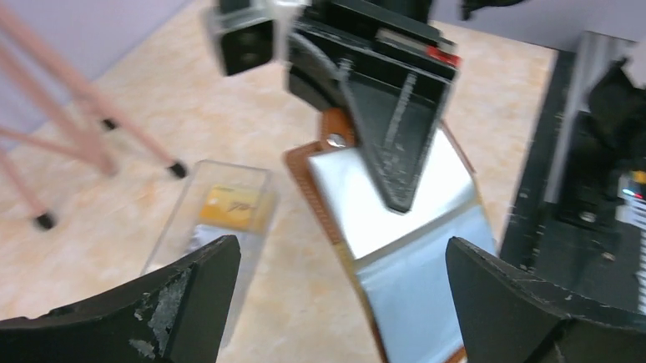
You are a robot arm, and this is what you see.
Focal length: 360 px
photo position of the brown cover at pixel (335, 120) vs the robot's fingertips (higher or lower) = higher
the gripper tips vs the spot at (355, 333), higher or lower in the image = higher
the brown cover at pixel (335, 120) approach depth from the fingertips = 9.5 centimetres
